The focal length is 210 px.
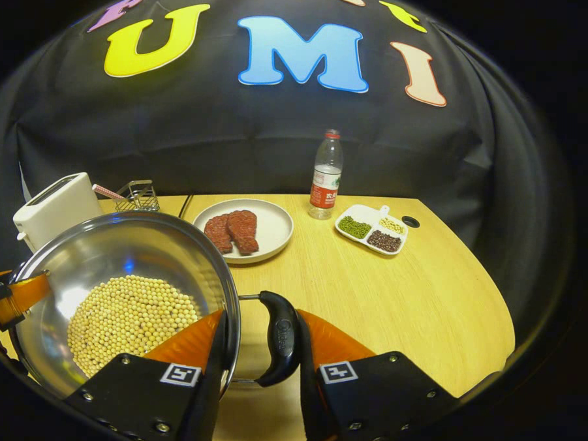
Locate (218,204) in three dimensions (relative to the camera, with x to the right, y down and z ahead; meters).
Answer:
(-0.170, -0.043, 0.453)

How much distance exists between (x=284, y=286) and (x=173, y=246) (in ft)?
0.63

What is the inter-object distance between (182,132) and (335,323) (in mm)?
593

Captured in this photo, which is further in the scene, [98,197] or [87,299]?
[98,197]

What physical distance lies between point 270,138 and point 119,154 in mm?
469

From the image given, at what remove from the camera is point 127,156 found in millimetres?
452

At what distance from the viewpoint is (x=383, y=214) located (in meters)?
0.51

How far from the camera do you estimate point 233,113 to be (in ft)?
1.51

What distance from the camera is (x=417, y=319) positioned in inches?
10.28

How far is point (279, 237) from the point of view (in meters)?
0.41

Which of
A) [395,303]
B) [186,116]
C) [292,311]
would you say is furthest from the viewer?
[186,116]

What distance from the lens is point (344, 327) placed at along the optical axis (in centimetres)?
25.5

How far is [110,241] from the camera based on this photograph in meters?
0.17

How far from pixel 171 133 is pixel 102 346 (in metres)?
0.56

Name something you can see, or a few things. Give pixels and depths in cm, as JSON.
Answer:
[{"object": "bench", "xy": [391, 295], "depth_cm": 31.1}]

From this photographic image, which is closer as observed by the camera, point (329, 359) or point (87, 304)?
point (329, 359)

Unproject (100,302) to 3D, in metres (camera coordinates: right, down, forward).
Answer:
(-0.210, 0.105, 0.139)

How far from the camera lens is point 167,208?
1.560ft
